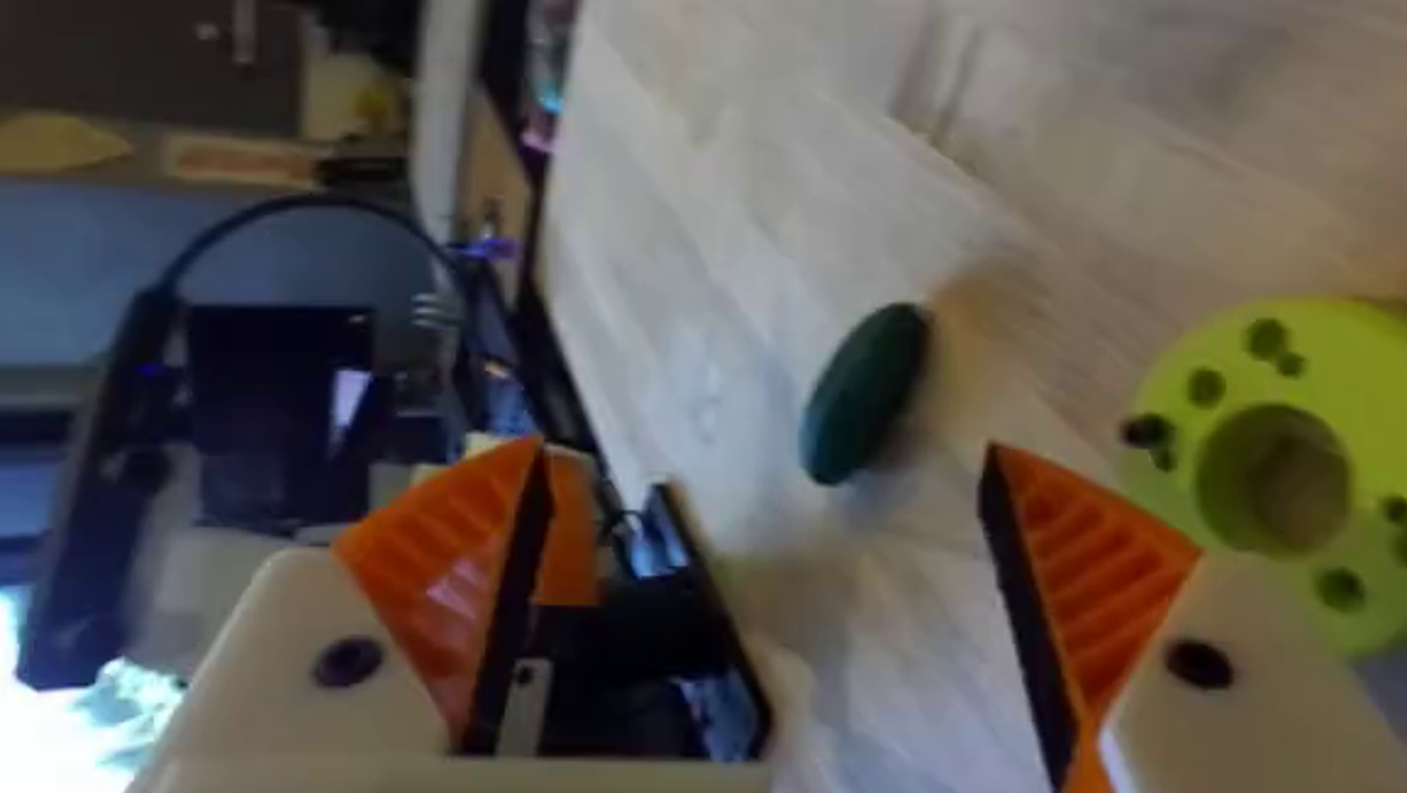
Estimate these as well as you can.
Estimate the dark green vegetable at <866, 394>'s real width, not how big it looks in the image. Measure in centimeters. Format: JSON Answer: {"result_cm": 3.7}
Give me a length estimate for the dark green vegetable at <866, 394>. Measure in centimeters. Format: JSON Answer: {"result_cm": 8.7}
How far is the green-and-yellow disc at <1288, 464> from me, looking through this camera? Measure in centimeters. Format: JSON Answer: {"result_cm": 22.0}
